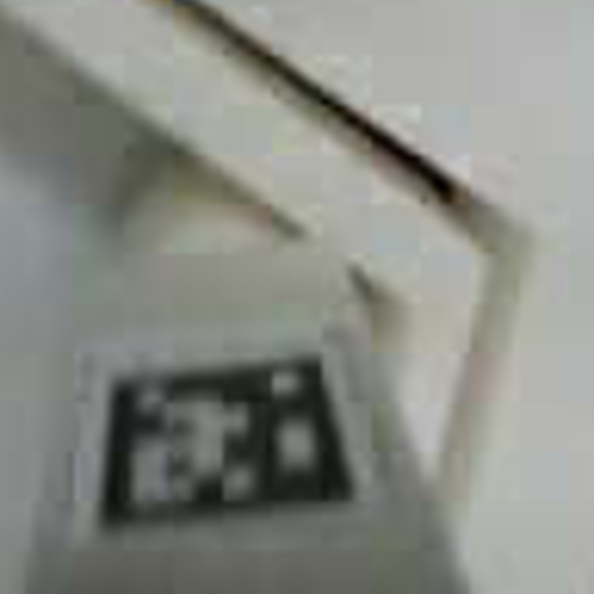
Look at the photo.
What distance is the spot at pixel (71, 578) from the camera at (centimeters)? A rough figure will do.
About 7 centimeters.
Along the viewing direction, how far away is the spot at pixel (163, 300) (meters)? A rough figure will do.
About 0.11 meters.
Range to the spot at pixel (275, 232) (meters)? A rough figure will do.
About 0.12 meters.
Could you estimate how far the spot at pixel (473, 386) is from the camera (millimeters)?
About 124 millimeters.
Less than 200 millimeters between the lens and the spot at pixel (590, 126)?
Yes.
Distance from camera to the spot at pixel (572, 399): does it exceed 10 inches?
No.
